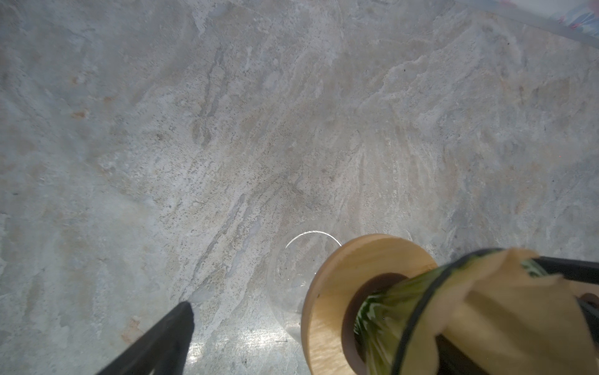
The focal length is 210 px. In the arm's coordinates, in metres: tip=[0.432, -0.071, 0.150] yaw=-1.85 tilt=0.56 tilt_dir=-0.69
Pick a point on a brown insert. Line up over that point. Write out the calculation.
Brown insert: at (381, 282)
Going straight down, the gripper lands at: (261, 248)
Gap right in the image ≈ 0.059 m
Gap up in the image ≈ 0.001 m
Image right, in the arm's axes = (cos(yaw), sin(yaw)) = (cos(-1.85), sin(-1.85)) = (-0.276, -0.961)
Image up, in the arm's axes = (-sin(yaw), cos(yaw)) = (0.961, -0.276)
Move = gap right * image right + gap up * image up = 0.059 * (-0.276, -0.961) + 0.001 * (0.961, -0.276) = (-0.015, -0.057) m
New position = tip + move = (0.432, -0.071) + (-0.015, -0.057) = (0.417, -0.128) m
Length of the move = sqrt((-0.015)^2 + (-0.057)^2) = 0.059 m
Lined up to begin with (within 0.02 m)? 0.059 >= 0.02, so no
